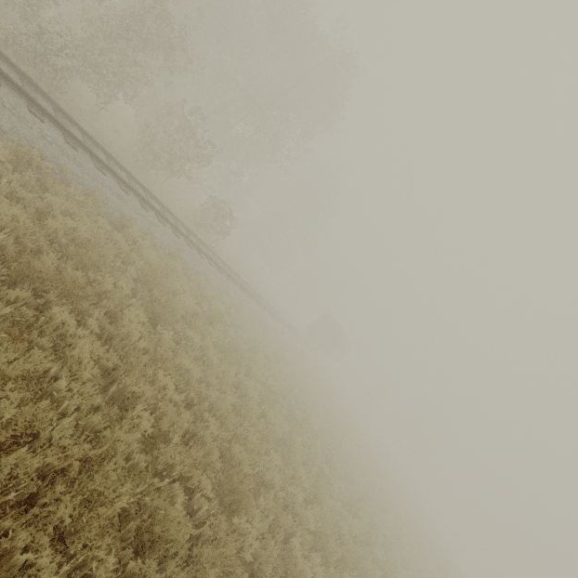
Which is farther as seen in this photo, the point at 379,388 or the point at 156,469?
the point at 379,388

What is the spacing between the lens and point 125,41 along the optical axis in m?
12.5

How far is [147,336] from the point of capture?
6.48 m

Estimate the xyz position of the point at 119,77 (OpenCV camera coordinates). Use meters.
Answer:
(-7.84, -9.76, 13.82)

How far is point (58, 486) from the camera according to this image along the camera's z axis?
3013mm

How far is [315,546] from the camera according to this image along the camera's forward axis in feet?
23.9

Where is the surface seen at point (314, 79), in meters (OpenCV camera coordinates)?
(2.12, -17.42, 24.93)

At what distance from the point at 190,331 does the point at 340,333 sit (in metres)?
31.9

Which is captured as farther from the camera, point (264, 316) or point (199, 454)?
point (264, 316)

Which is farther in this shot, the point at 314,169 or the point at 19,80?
the point at 314,169

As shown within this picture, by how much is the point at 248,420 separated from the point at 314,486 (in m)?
3.07

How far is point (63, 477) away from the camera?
11.4 ft

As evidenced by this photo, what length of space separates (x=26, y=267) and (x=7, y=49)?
37.7ft

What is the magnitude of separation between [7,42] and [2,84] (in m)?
5.65

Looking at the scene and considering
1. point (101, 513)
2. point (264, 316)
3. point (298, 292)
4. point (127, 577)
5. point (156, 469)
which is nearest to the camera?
point (101, 513)

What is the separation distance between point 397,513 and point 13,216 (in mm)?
22769

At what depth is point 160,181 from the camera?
66.7 ft

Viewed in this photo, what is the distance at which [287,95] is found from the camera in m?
22.5

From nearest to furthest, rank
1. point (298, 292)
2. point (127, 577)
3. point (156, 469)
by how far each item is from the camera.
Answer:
point (127, 577), point (156, 469), point (298, 292)

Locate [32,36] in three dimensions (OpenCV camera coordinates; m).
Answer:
(-8.95, -8.77, 10.41)
